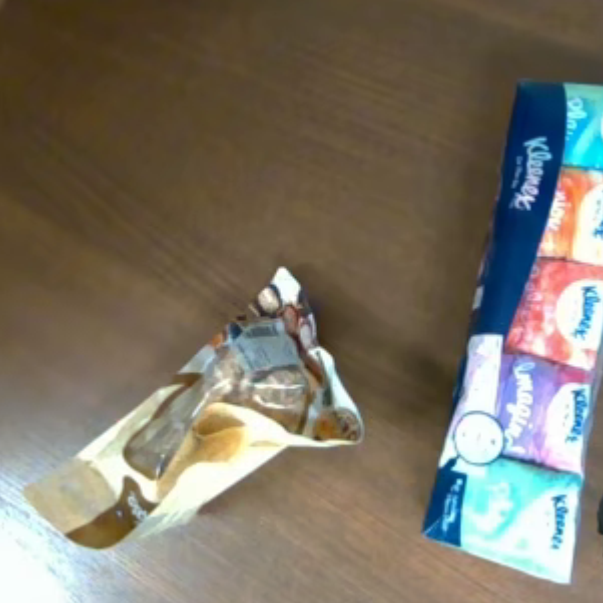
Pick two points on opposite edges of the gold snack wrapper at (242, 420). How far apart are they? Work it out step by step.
Real span ≈ 17.6 cm
Edges: (95, 548), (323, 351)
Apparent span = √((323 − 95)² + (548 − 351)²) = 301 px
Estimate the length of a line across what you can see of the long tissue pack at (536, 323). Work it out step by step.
Real span ≈ 26.4 cm
Edges: (495, 562), (578, 85)
Apparent span = √((578 − 495)² + (562 − 85)²) = 484 px
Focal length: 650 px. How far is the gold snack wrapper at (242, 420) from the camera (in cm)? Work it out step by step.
Depth = focal length × real span / apparent span = 650 × 17.6 / 301 = 38.0 cm
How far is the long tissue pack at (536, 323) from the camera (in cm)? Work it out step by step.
Depth = focal length × real span / apparent span = 650 × 26.4 / 484 = 35.5 cm
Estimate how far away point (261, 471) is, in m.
0.42
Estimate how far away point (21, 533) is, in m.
0.46
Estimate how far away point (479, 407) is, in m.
0.34
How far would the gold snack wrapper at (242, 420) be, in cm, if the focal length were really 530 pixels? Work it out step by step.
Depth = focal length × real span / apparent span = 530 × 17.6 / 301 = 31.0 cm
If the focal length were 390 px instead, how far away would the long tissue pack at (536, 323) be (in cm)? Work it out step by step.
Depth = focal length × real span / apparent span = 390 × 26.4 / 484 = 21.3 cm
